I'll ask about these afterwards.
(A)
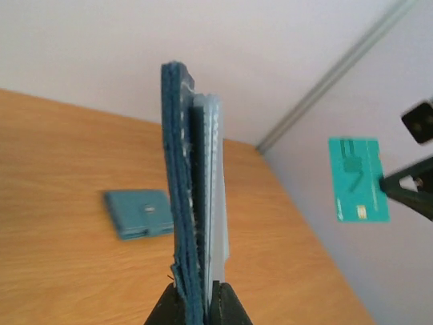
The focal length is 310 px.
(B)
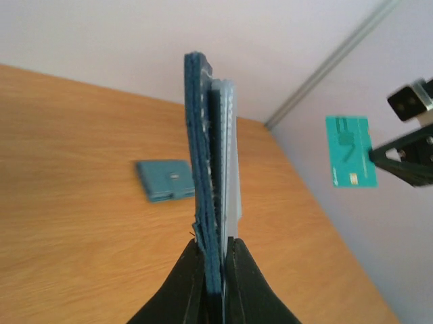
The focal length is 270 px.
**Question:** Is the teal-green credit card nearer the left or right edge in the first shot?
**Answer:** right

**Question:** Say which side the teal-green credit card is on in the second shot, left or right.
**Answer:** right

